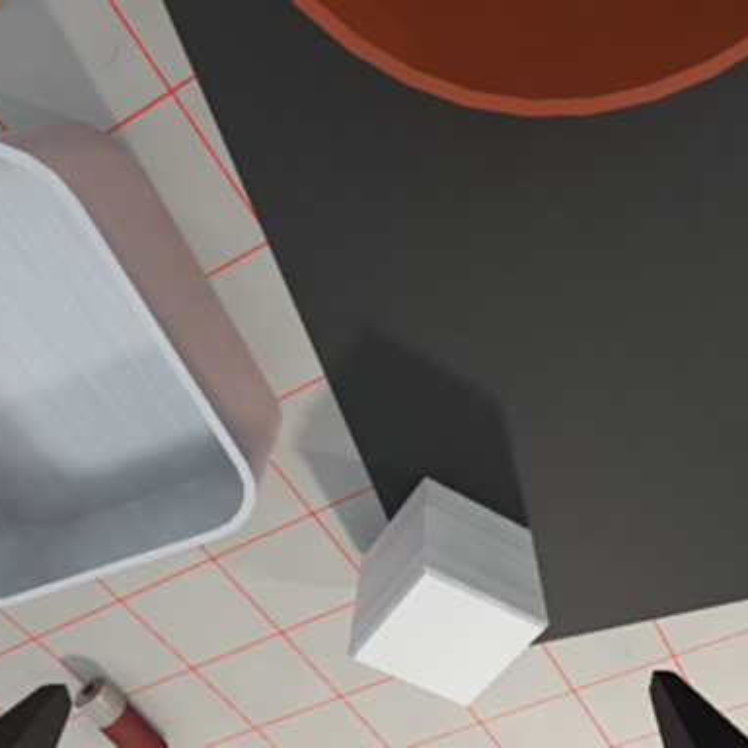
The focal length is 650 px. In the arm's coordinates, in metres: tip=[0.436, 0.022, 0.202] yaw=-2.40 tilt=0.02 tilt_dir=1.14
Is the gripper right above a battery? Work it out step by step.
Battery: at (115, 715)
Spot straight below the gripper: (399, 352)
Error right in the picture ≈ -0.126 m
Error up in the picture ≈ -0.168 m
Picture right, in the arm's axes = (cos(yaw), sin(yaw)) = (cos(-2.40), sin(-2.40)) = (-0.737, -0.675)
Picture up, in the arm's axes = (-sin(yaw), cos(yaw)) = (0.675, -0.737)
Move = error right × picture right + error up × picture up = -0.126 × (-0.737, -0.675) + (-0.168) × (0.675, -0.737) = (-0.021, 0.209) m
New position = tip + move = (0.436, 0.022) + (-0.021, 0.209) = (0.415, 0.231) m
Length of the move = √((-0.021)² + 0.209²) = 0.210 m
Lined up (within 0.02 m)? 0.210 ≥ 0.02, so no
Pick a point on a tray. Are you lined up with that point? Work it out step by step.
Tray: at (80, 373)
Spot straight below the gripper: (399, 352)
Error right in the picture ≈ -0.104 m
Error up in the picture ≈ -0.005 m
Picture right, in the arm's axes = (cos(yaw), sin(yaw)) = (cos(-2.40), sin(-2.40)) = (-0.737, -0.675)
Picture up, in the arm's axes = (-sin(yaw), cos(yaw)) = (0.675, -0.737)
Move = error right × picture right + error up × picture up = -0.104 × (-0.737, -0.675) + (-0.005) × (0.675, -0.737) = (0.073, 0.074) m
New position = tip + move = (0.436, 0.022) + (0.073, 0.074) = (0.509, 0.096) m
Length of the move = √(0.073² + 0.074²) = 0.104 m
Lined up (within 0.02 m)? 0.104 ≥ 0.02, so no
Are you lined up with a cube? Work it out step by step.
Cube: at (447, 595)
Spot straight below the gripper: (399, 352)
Error right in the picture ≈ 0.015 m
Error up in the picture ≈ -0.060 m
Picture right, in the arm's axes = (cos(yaw), sin(yaw)) = (cos(-2.40), sin(-2.40)) = (-0.737, -0.675)
Picture up, in the arm's axes = (-sin(yaw), cos(yaw)) = (0.675, -0.737)
Move = error right × picture right + error up × picture up = 0.015 × (-0.737, -0.675) + (-0.060) × (0.675, -0.737) = (-0.052, 0.034) m
New position = tip + move = (0.436, 0.022) + (-0.052, 0.034) = (0.384, 0.056) m
Length of the move = √((-0.052)² + 0.034²) = 0.062 m
Lined up (within 0.02 m)? 0.062 ≥ 0.02, so no
